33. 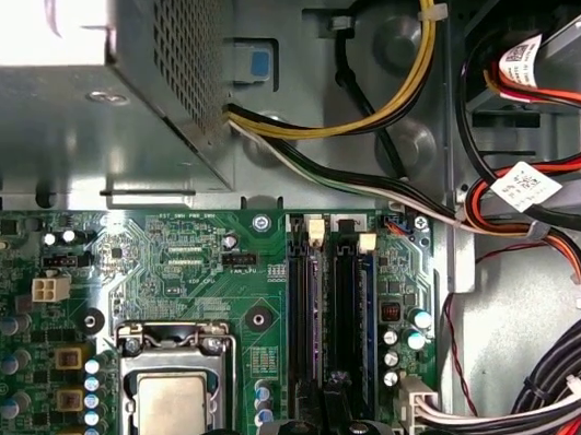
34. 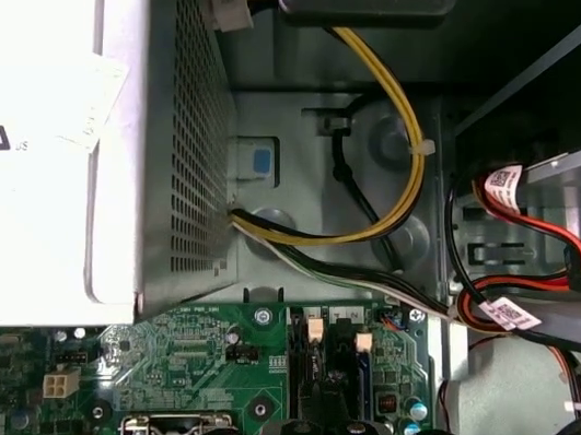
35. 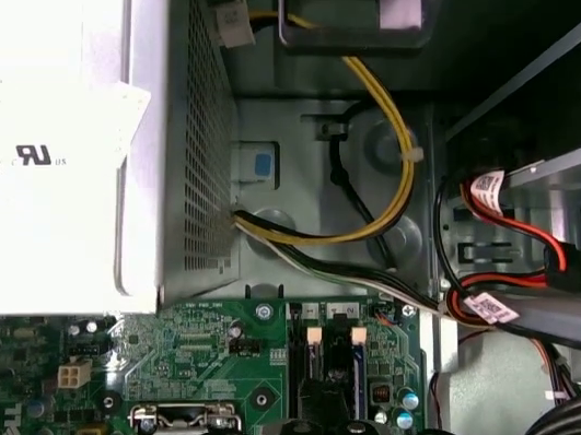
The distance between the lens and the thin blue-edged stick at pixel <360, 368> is 196mm.
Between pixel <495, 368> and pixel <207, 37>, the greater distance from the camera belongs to pixel <495, 368>.
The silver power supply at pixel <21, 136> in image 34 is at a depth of 68mm.
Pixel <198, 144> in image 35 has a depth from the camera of 116mm.
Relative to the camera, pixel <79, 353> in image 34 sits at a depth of 200mm.
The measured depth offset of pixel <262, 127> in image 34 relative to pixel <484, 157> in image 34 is 59mm.
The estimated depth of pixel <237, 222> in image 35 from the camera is 208mm.
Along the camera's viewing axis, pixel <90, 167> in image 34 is 67mm out.
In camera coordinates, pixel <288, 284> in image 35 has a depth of 228mm.
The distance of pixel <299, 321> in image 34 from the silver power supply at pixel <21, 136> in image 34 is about 154mm.
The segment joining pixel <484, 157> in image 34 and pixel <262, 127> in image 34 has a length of 110mm.
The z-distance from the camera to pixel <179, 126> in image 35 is 94mm.
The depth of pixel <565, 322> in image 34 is 124mm.
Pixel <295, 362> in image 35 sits 212mm from the camera.
